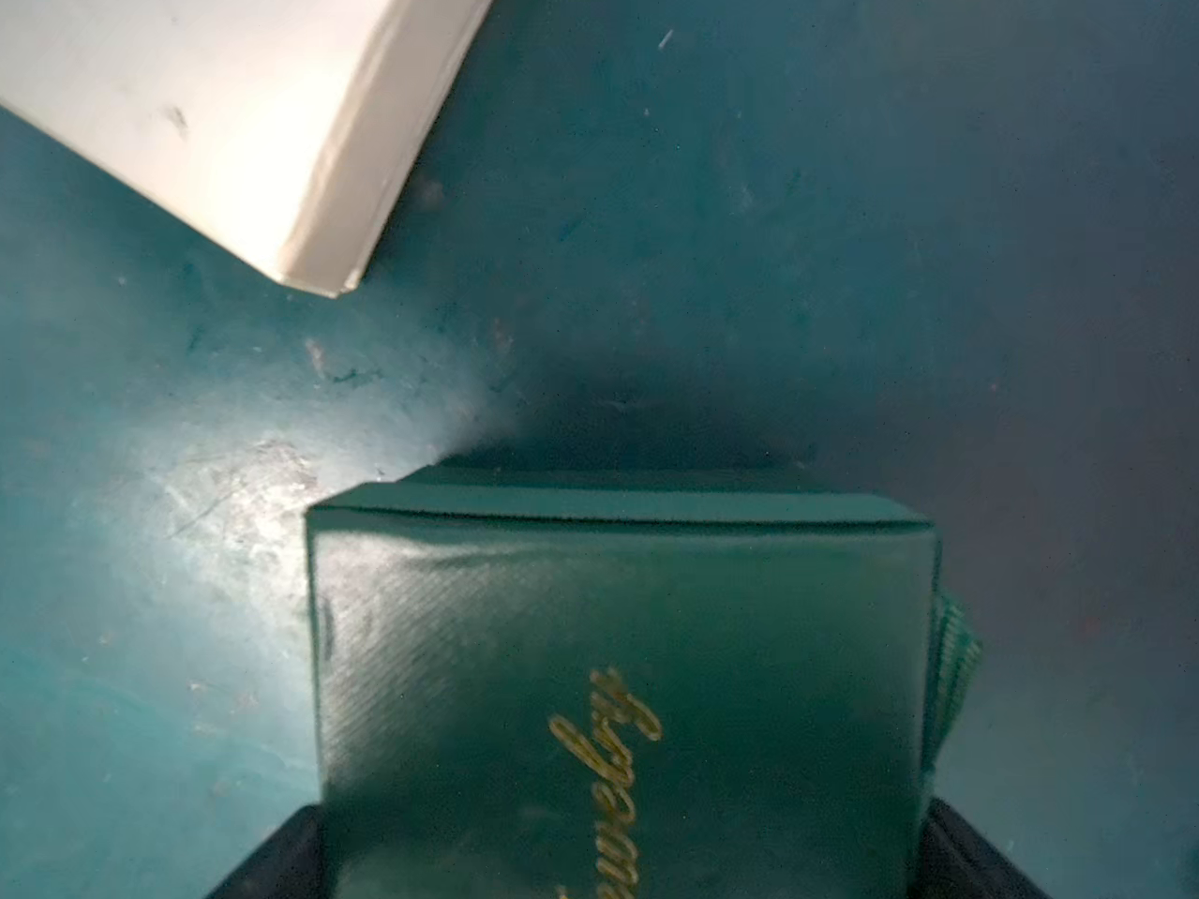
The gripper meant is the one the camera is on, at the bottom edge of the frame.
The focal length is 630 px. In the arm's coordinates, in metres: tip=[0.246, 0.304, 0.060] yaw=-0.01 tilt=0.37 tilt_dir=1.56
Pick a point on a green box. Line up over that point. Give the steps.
Green box: at (580, 590)
Going straight down, the gripper lands at: (635, 867)
Offset right in the image ≈ -0.008 m
Offset up in the image ≈ 0.041 m
Image right, in the arm's axes = (cos(yaw), sin(yaw)) = (cos(-0.01), sin(-0.01)) = (1.000, -0.010)
Image up, in the arm's axes = (-sin(yaw), cos(yaw)) = (0.010, 1.000)
Move = offset right × image right + offset up × image up = -0.008 × (1.000, -0.010) + 0.041 × (0.010, 1.000) = (-0.008, 0.041) m
Goal = tip + move = (0.246, 0.304) + (-0.008, 0.041) = (0.238, 0.345) m
Distance to move = √((-0.008)² + 0.041²) = 0.042 m
Lined up to begin with (within 0.02 m)? 0.042 ≥ 0.02, so no
